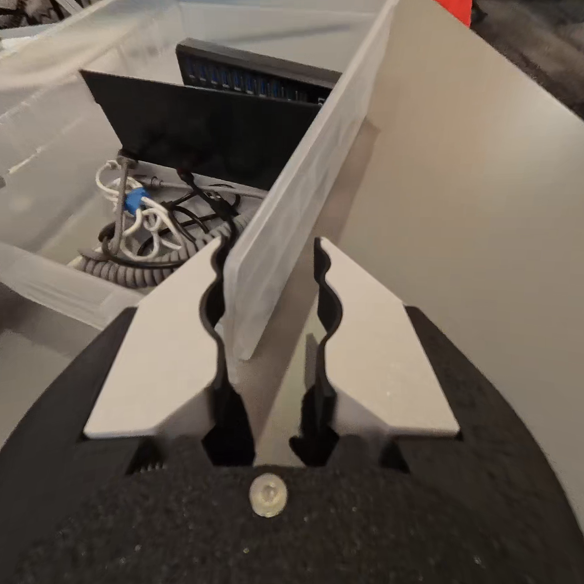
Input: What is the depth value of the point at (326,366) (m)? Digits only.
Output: 0.077
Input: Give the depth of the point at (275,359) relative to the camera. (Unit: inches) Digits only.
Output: 7.2
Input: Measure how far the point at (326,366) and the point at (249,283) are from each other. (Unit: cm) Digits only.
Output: 6.8
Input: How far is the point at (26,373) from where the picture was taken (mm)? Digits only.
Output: 181
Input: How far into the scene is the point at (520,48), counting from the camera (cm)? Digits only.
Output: 171.4
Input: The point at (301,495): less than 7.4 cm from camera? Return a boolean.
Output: True
